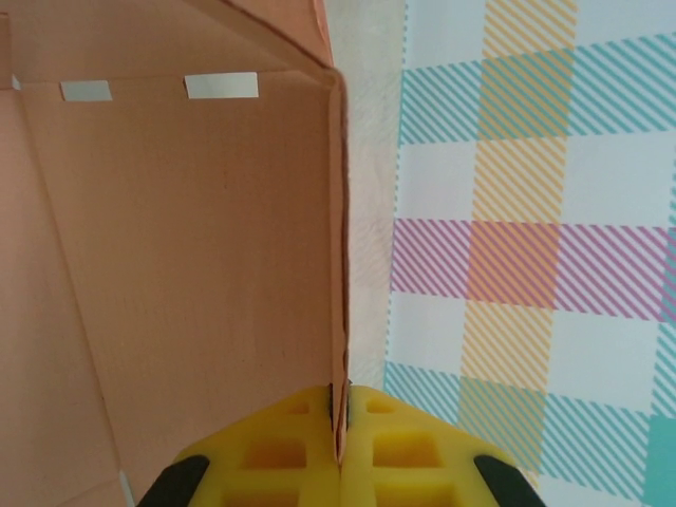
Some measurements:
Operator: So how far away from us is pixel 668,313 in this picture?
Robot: 37.8cm.
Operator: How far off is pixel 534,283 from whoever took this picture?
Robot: 42.8cm.
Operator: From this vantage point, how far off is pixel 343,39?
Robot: 33.5cm.
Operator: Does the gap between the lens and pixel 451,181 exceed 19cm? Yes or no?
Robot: Yes.
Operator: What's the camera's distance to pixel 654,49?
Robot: 37.7cm.
